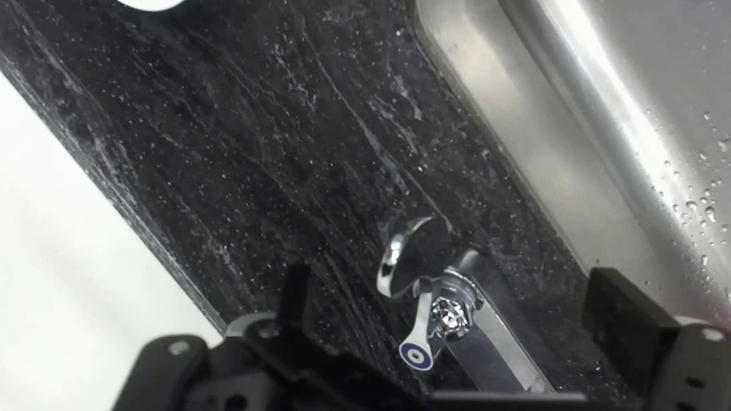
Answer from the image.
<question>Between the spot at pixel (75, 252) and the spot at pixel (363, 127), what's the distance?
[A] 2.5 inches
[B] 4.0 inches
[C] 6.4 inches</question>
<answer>C</answer>
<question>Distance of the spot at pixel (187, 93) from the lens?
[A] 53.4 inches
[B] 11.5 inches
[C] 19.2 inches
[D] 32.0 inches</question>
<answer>B</answer>
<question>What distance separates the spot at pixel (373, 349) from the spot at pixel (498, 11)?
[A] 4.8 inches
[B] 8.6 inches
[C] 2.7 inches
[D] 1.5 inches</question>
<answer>B</answer>
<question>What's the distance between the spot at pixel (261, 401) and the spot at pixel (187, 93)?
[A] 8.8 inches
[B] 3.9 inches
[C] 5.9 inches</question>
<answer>A</answer>
